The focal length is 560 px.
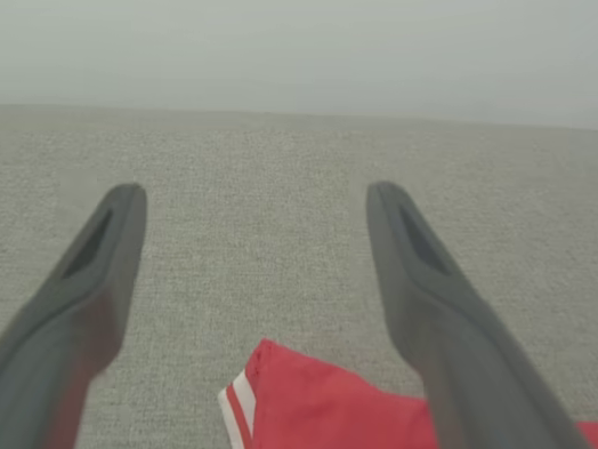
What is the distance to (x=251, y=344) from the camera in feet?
0.86

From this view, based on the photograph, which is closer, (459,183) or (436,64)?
(459,183)

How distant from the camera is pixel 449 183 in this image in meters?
0.39

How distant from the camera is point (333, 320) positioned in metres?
0.28

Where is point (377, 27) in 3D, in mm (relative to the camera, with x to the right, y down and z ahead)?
(86, -217, 601)

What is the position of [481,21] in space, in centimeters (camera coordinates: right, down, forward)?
(20.1, -22.5, 60.5)

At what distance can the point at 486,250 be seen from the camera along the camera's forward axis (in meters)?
0.33

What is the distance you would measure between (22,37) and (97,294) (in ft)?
2.02

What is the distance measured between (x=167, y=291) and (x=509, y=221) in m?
0.21

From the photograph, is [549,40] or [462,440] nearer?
[462,440]

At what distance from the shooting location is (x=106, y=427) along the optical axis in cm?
22.5

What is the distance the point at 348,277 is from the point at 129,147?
198mm

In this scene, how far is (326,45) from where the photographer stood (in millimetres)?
608

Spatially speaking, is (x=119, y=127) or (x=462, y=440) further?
(x=119, y=127)

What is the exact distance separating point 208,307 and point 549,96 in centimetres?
55.5

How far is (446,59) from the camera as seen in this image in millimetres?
630

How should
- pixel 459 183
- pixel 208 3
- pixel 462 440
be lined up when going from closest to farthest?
pixel 462 440, pixel 459 183, pixel 208 3

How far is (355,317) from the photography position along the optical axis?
28.1 centimetres

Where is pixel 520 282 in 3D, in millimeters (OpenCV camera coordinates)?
(118, 30, 310)

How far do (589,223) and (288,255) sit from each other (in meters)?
0.20

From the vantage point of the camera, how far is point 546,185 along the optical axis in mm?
397

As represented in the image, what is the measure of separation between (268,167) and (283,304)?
134mm

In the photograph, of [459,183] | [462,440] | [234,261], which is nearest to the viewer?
[462,440]
